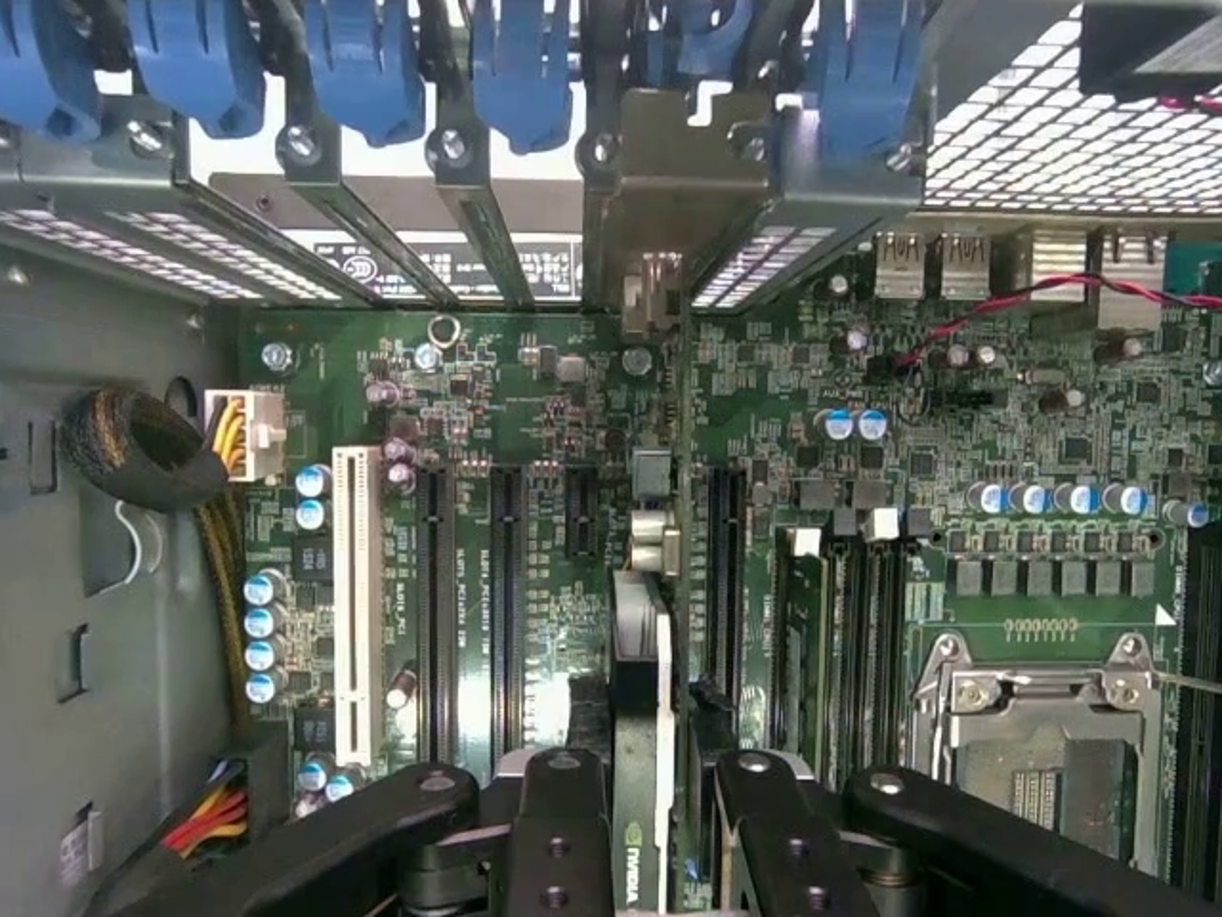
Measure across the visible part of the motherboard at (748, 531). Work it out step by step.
Physical size ≈ 26.5 cm
Endpoints: (278, 477), (1186, 583)
Size in pixels = √((1186 − 278)² + (583 − 477)²) = 914 px
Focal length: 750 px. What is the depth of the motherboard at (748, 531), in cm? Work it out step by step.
Depth = focal length × physical size / size in pixels = 750 × 26.5 / 914 = 21.7 cm
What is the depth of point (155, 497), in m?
0.153
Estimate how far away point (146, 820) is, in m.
0.175
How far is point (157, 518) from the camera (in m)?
0.173
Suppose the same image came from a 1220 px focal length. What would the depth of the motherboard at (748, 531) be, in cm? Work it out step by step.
Depth = focal length × physical size / size in pixels = 1220 × 26.5 / 914 = 35.4 cm
